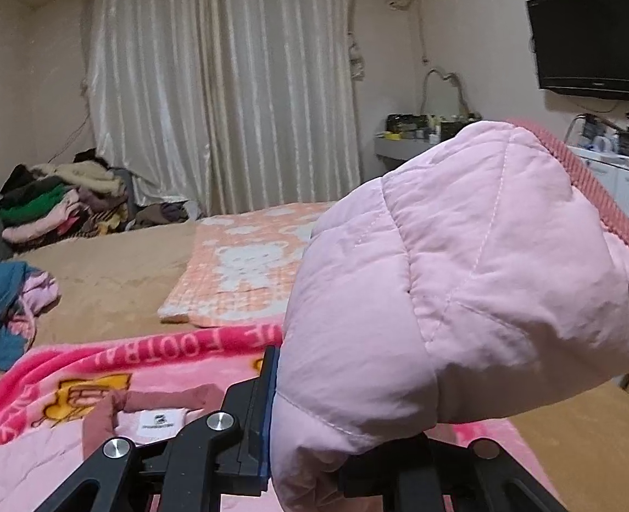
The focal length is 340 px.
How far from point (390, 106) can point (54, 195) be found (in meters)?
2.645

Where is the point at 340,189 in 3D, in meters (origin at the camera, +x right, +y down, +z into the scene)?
(0.220, -0.552, 2.763)

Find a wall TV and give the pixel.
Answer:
[601,44]

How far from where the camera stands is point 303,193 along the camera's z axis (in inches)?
107.84

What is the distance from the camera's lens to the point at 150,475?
0.185 feet

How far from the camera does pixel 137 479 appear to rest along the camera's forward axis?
0.055 m

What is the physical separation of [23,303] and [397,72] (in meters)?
2.967

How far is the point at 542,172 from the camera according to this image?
0.077m

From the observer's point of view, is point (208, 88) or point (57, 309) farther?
point (208, 88)

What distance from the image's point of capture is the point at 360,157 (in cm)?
275.2

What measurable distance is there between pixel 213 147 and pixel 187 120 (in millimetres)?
296

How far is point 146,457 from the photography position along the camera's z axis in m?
0.062

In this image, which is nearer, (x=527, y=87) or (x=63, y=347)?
(x=63, y=347)

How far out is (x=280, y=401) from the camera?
0.077 m

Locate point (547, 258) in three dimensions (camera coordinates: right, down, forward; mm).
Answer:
(54, 0, 64)

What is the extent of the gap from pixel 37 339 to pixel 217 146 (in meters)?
2.033

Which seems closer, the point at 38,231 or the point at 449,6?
the point at 38,231

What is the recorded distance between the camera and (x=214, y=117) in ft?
7.597
